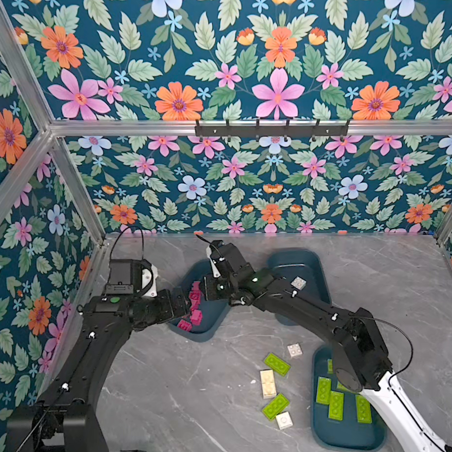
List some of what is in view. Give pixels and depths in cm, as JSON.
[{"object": "green long brick", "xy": [280, 402], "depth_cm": 87.0}, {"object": "green long brick", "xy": [324, 389], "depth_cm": 88.4}, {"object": "green long brick", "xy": [336, 403], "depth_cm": 86.1}, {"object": "black bracket on rail", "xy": [258, 132], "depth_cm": 93.3}, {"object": "white small brick", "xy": [294, 350], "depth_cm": 95.0}, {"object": "white small brick", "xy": [284, 420], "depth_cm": 83.7}]
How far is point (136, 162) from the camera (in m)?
1.04
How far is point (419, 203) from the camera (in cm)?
116.5
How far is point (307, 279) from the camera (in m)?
1.08
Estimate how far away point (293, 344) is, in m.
0.96
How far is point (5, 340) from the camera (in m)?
0.82
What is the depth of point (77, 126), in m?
0.94
